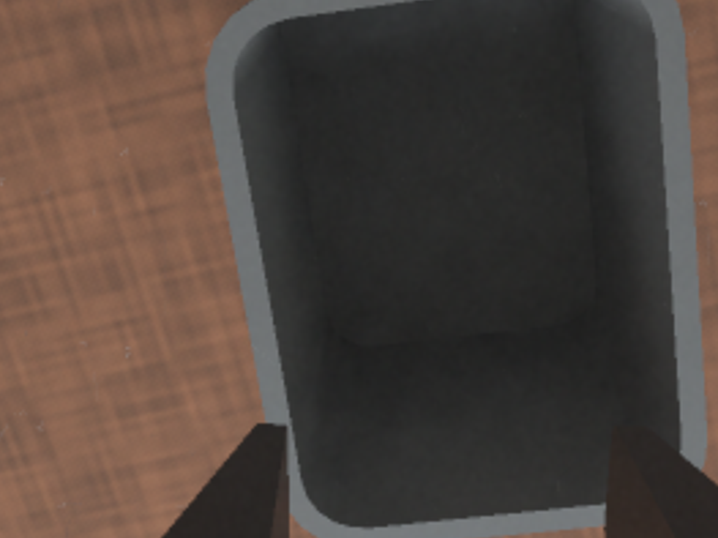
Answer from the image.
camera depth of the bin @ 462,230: 0.264 meters
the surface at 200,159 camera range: 0.263 meters
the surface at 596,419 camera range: 0.227 meters
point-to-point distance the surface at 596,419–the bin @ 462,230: 0.062 meters
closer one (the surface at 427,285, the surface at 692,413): The surface at 692,413
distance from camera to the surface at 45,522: 0.304 meters
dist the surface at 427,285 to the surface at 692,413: 0.093 meters
